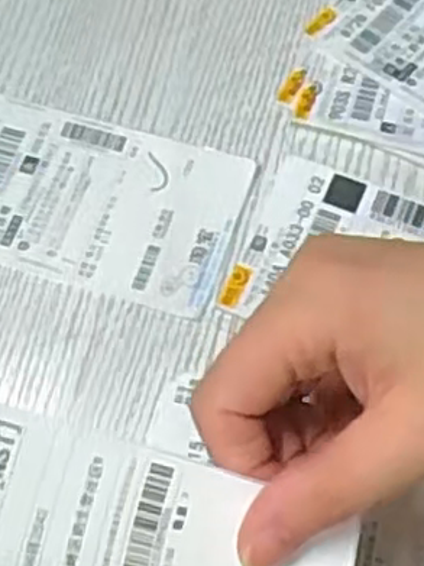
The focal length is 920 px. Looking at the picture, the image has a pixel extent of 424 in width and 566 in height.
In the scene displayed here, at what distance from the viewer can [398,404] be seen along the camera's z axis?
0.730 feet

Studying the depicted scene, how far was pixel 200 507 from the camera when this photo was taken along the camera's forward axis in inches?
9.23

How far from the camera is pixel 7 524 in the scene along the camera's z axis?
21.9 cm

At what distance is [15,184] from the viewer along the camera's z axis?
37.9 centimetres

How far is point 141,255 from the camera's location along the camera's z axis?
1.190 ft

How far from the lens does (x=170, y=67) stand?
0.404m

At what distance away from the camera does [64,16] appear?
16.49 inches

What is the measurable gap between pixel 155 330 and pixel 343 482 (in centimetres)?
13.7

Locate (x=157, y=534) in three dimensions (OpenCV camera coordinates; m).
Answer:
(-0.014, 0.063, 0.231)

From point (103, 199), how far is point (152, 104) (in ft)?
0.168

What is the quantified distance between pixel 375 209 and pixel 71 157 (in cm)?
12.7

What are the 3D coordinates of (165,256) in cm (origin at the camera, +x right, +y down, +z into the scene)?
(-1.8, -1.0, 36.2)

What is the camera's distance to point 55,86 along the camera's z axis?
15.77 inches

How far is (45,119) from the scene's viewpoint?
1.285 feet

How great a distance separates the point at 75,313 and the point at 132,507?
0.133 metres

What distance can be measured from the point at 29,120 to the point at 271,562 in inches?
9.15

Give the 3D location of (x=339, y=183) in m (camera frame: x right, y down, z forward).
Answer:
(0.051, -0.040, 0.373)

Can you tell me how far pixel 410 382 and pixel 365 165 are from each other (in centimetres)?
17.3
